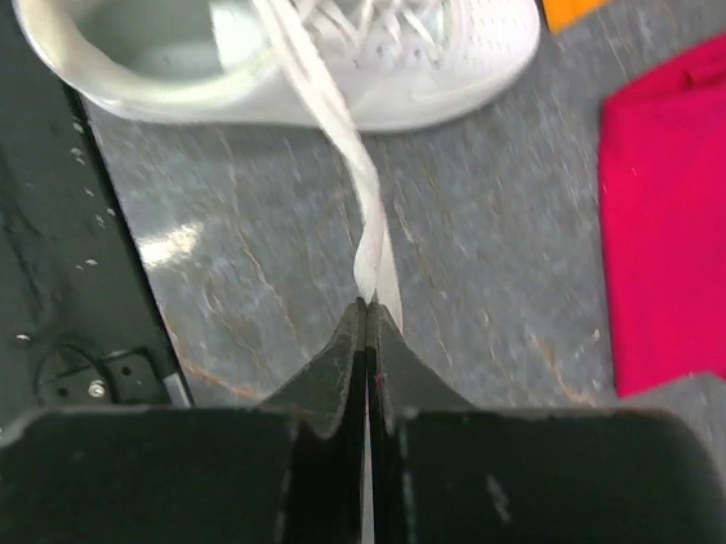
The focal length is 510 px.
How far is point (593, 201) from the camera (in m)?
0.41
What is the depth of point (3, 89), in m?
0.29
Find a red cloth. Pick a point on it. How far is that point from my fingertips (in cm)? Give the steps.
Where the fingertips would meet: pixel (367, 314), depth ≈ 14.9 cm
Red cloth: pixel (695, 136), depth ≈ 39.3 cm
Ahead = object depth - fingertip depth = 39.3 - 14.9 = 24.4 cm
Right of the fingertips ≈ 25.5 cm
Down from the fingertips ≈ -10.5 cm
Distance = √(ahead² + right² + down²) = √(24.4² + 25.5² + (-10.5)²) = 36.8 cm
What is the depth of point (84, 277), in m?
0.32
